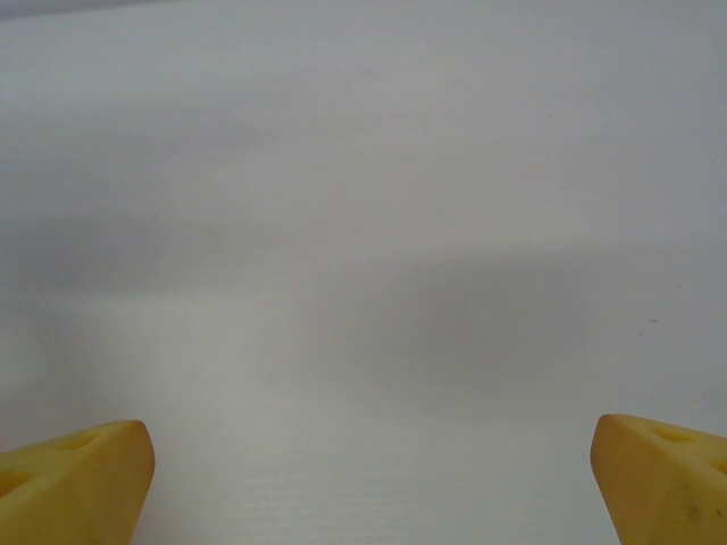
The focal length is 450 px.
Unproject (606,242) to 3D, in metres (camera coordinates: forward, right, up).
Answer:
(0.302, 0.164, 0.020)

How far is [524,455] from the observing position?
0.804ft

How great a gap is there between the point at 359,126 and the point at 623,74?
23.0 centimetres

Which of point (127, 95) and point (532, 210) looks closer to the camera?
point (532, 210)

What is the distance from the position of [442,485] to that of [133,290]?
9.85 inches

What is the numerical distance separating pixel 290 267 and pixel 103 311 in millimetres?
139

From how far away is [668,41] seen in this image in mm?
389

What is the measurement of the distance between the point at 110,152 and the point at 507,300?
0.362 metres

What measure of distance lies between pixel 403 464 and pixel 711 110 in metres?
0.359

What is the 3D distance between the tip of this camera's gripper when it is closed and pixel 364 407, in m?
0.179

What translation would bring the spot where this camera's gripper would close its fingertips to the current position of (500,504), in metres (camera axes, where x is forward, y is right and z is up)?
(0.141, 0.071, -0.089)

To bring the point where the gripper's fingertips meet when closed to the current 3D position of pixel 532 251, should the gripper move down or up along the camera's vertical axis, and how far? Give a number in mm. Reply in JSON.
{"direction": "up", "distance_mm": 50}

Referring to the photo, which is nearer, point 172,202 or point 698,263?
point 698,263

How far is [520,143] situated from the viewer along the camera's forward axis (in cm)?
35.0

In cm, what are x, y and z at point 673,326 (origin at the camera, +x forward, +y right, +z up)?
(27.0, 18.9, -3.4)

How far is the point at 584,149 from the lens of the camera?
13.43 inches

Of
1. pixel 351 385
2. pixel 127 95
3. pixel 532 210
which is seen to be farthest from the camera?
pixel 127 95

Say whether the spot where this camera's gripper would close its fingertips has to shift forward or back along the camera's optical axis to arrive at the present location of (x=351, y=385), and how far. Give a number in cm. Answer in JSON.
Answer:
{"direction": "forward", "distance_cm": 18.0}

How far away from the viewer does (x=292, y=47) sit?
440 millimetres

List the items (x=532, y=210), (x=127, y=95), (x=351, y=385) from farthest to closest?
(x=127, y=95)
(x=532, y=210)
(x=351, y=385)

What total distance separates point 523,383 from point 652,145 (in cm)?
21.8

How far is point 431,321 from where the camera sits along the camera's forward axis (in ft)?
0.944

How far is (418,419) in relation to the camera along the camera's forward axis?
0.854 ft

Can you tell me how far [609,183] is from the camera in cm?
32.4

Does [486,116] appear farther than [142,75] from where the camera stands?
No

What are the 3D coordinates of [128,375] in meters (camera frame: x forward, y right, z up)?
(0.293, -0.157, -0.069)

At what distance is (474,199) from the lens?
330 millimetres
